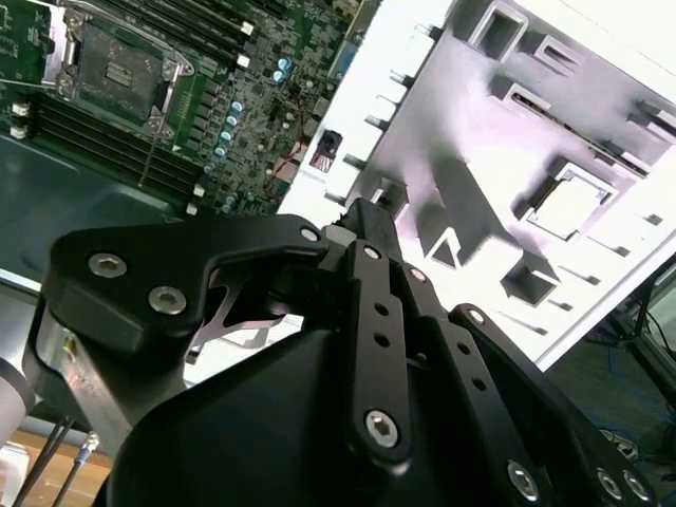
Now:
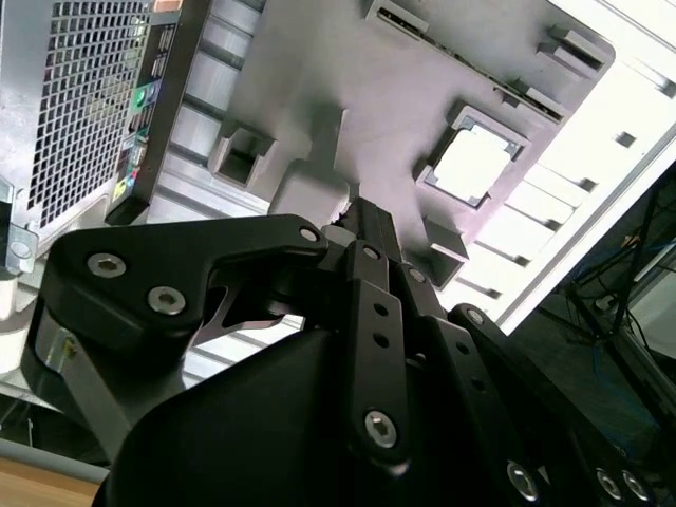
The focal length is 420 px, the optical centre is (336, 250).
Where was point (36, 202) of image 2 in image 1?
hidden
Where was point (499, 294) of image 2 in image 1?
[571, 308]
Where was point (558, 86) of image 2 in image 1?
[641, 147]
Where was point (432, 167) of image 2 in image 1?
[534, 208]
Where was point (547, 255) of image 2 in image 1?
[617, 276]
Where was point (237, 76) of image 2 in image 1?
[381, 136]
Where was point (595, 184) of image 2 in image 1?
[660, 219]
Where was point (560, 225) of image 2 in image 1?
[628, 252]
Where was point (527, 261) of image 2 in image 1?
[598, 281]
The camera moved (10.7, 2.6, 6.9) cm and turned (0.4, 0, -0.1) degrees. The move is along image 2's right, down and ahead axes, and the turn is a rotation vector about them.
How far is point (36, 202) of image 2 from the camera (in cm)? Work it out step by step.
Match in image 1: hidden, so can't triangulate
Estimated depth ≈ 19.5 cm
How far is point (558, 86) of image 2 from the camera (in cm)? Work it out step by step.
Match in image 1: (641, 147)
Lens distortion: small
Corrected for the turn = (641, 147) rotated by (-0.4, 0, 0.1) degrees = (641, 151)
Disparity in x = 641 - 558 = 83 px
Pixels from centre = 641 - 336 = 305 px
Depth = (focal length * move right - pixels from centre * move ahead) / disparity = (420 * 10.7 - 305 * 6.9) / 83 = (4494 - 2104.5) / 83 = 2389.5 / 83 = 28.8 cm
